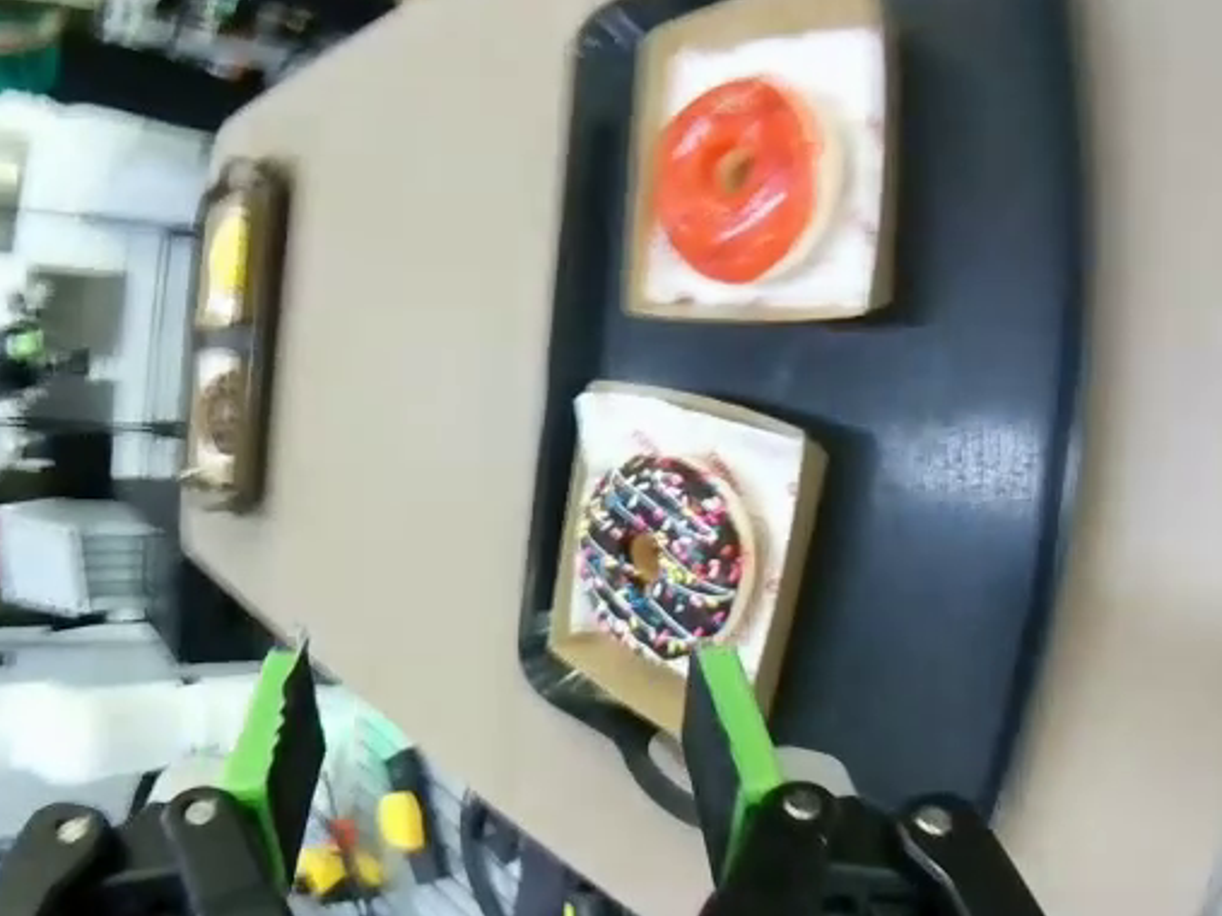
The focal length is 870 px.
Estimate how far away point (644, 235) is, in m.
0.402
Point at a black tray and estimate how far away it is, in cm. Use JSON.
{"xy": [938, 401], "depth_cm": 30.8}
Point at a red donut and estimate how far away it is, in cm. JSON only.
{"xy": [733, 194], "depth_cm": 35.3}
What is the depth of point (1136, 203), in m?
0.241
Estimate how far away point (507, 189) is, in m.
0.558
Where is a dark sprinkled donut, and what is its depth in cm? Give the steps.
Location: (664, 533)
Endpoints: (665, 456), (665, 659)
Span in pixels = 659 - 456 = 203 px
Physical span ≈ 9.1 cm
Distance = focal length * physical span / span in pixels = 870 * 9.1 / 203 = 39.0 cm
